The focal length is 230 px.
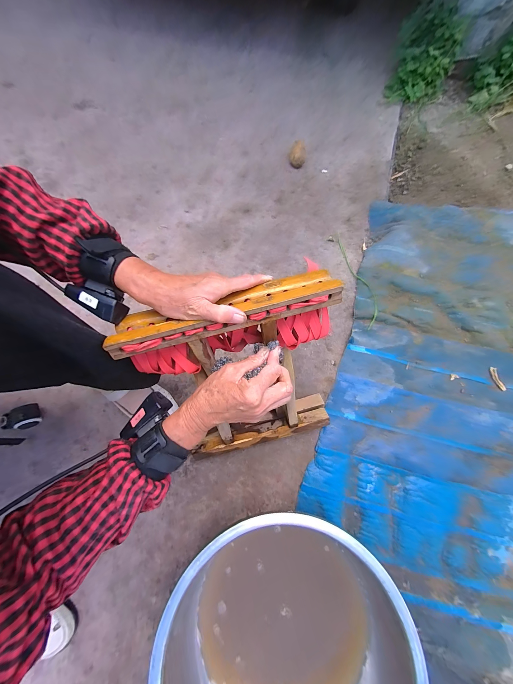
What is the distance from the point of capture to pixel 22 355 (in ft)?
0.711

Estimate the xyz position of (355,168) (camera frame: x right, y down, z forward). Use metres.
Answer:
(0.333, -0.584, 0.780)

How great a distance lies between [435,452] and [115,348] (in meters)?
0.648

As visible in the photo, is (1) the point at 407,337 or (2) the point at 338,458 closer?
(2) the point at 338,458

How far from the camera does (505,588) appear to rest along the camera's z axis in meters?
0.451

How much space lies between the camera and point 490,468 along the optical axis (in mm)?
504

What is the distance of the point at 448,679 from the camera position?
0.417 metres

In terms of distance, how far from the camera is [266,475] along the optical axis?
512 millimetres

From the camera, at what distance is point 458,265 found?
2.122 ft

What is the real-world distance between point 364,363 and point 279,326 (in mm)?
333

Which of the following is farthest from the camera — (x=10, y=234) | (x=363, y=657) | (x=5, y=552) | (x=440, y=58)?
(x=440, y=58)

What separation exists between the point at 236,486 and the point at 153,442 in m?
0.320

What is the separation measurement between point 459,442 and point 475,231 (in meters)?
0.602

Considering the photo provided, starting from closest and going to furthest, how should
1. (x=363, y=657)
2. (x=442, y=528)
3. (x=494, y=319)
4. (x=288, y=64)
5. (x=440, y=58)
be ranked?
1. (x=363, y=657)
2. (x=442, y=528)
3. (x=494, y=319)
4. (x=440, y=58)
5. (x=288, y=64)

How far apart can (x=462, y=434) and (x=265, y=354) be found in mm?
518

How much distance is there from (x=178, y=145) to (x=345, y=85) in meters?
0.702

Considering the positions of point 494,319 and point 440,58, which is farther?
point 440,58

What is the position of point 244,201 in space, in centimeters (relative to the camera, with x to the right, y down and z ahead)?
(-3.8, -43.8, 72.5)

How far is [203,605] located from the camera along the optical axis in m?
0.438

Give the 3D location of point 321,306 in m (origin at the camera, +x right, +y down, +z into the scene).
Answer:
(0.085, -0.047, 0.304)

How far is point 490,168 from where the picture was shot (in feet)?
2.450

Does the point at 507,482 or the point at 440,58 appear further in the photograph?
the point at 440,58

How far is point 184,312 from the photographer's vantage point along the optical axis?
276 millimetres
